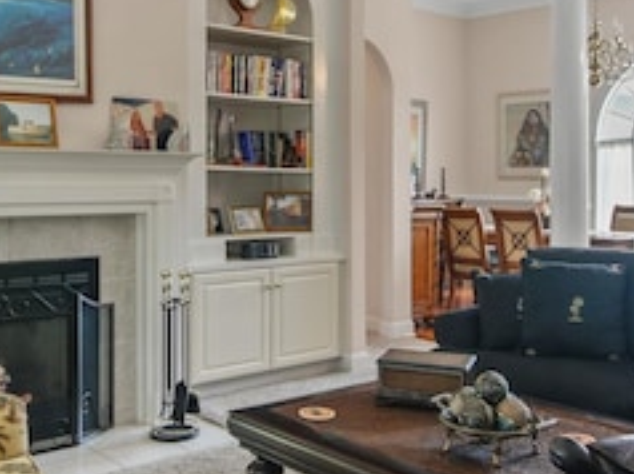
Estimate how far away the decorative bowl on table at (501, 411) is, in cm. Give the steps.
Edges: (438, 420), (555, 420)
Physical size ≈ 30.7 cm
Apparent size = 555 − 438 = 117 px
Focal length ≈ 830 px
Depth = focal length × physical size / apparent size = 830 × 30.7 / 117 = 217.8 cm
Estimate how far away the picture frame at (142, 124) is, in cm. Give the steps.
Edges: (109, 131), (186, 131)
Physical size ≈ 38.2 cm
Apparent size = 186 − 109 = 77 px
Depth = focal length × physical size / apparent size = 830 × 38.2 / 77 = 411.8 cm
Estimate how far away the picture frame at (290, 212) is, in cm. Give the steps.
Edges: (262, 212), (312, 212)
Physical size ≈ 30.8 cm
Apparent size = 312 − 262 = 50 px
Depth = focal length × physical size / apparent size = 830 × 30.8 / 50 = 511.3 cm
